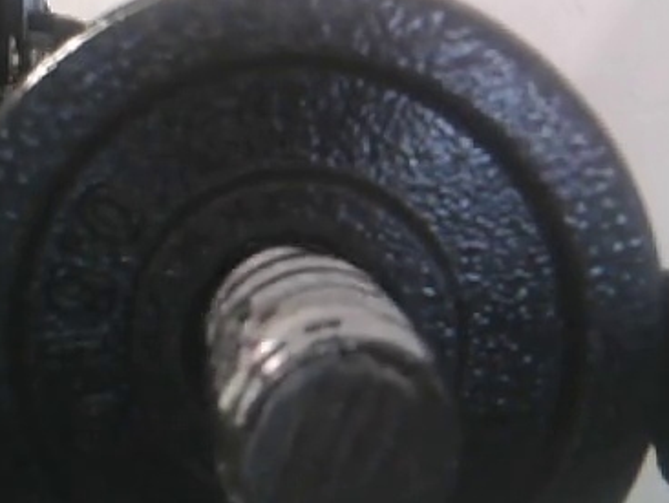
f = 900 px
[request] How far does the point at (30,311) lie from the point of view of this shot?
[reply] Approximately 3.6 in
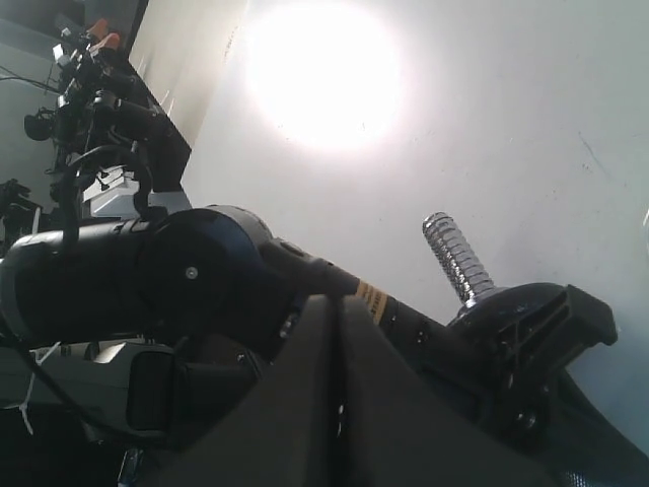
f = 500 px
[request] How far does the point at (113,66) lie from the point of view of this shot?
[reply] Approximately 50.5 in
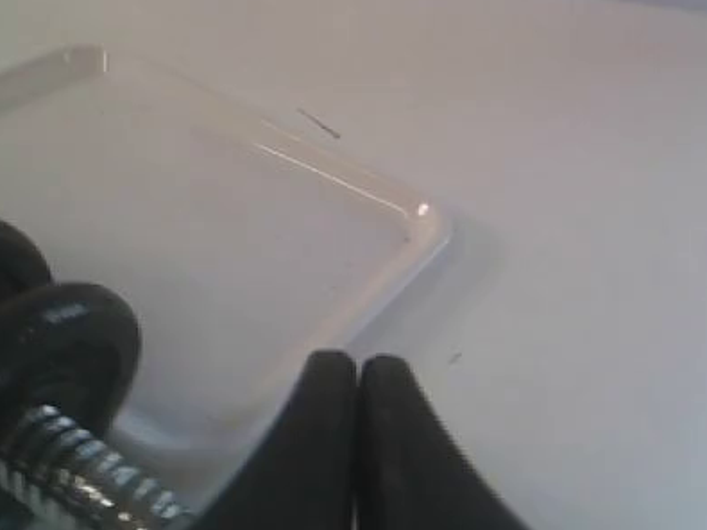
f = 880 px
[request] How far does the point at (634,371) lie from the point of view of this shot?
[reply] Approximately 14.6 in
